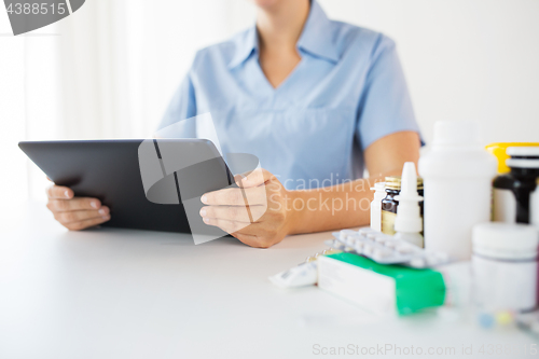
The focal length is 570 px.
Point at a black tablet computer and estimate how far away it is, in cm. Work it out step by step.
Position in the image: (137, 178)
Opposite edges: (21, 148), (232, 184)
Apparent size = √((232 − 21)² + (184 − 148)²) = 214 px
True size ≈ 27.5 cm
Distance from the camera = focal length × true size ÷ apparent size = 570 × 27.5 ÷ 214 = 73.2 cm
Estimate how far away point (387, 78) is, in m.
1.08
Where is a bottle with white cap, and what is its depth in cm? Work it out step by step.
Position in the image: (455, 187)
Opposite edges: (451, 256), (460, 121)
Apparent size = √((460 − 451)² + (256 − 121)²) = 135 px
True size ≈ 11.8 cm
Distance from the camera = focal length × true size ÷ apparent size = 570 × 11.8 ÷ 135 = 49.8 cm
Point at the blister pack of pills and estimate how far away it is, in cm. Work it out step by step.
Position in the image: (385, 248)
Opposite edges: (328, 240), (447, 262)
Apparent size = √((447 − 328)² + (262 − 240)²) = 121 px
True size ≈ 10.7 cm
Distance from the camera = focal length × true size ÷ apparent size = 570 × 10.7 ÷ 121 = 50.4 cm
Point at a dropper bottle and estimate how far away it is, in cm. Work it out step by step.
Position in the image: (409, 208)
Opposite edges: (408, 162), (411, 243)
Apparent size = √((411 − 408)² + (243 − 162)²) = 81 px
True size ≈ 7.8 cm
Distance from the camera = focal length × true size ÷ apparent size = 570 × 7.8 ÷ 81 = 54.9 cm
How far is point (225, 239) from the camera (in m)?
0.76
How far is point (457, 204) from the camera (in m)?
0.49
